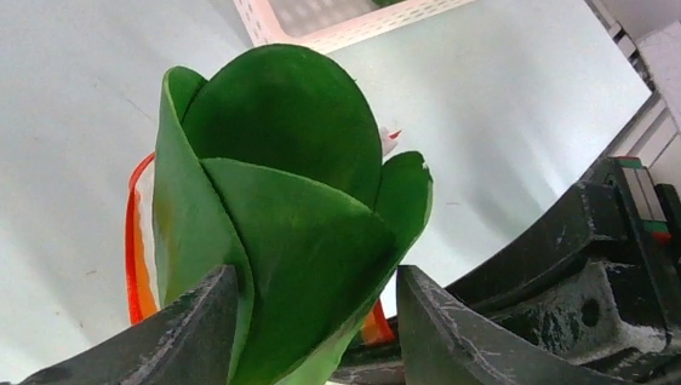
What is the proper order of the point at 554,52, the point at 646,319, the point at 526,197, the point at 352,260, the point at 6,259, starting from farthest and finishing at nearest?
the point at 554,52 > the point at 526,197 > the point at 6,259 > the point at 352,260 > the point at 646,319

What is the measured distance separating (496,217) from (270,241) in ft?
1.295

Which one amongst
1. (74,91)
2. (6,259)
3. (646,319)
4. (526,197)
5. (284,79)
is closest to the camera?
(646,319)

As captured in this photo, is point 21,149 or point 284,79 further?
point 21,149

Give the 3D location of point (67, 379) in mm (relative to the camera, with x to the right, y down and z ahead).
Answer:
(-36, 25, 67)

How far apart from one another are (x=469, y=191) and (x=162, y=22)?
0.308 meters

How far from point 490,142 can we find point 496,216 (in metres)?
0.072

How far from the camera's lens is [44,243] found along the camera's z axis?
1.207ft

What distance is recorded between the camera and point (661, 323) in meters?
0.126

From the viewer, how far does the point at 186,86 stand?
0.180 m

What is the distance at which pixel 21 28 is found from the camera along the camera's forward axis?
15.13 inches

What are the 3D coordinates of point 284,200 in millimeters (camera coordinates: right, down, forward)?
(-16, 2, 144)

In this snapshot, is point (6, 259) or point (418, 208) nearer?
point (418, 208)

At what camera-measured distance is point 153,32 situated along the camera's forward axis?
41.7 centimetres

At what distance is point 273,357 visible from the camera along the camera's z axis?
0.154 m

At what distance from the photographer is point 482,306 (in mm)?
173

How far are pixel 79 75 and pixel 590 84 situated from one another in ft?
1.629

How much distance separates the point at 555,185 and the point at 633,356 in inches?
16.89

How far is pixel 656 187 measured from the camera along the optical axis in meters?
0.156

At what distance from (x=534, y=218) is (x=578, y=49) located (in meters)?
0.195

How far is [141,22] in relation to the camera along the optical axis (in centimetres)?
41.5

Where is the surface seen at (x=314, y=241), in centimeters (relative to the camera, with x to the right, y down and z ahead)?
(-0.7, 1.4, 14.5)
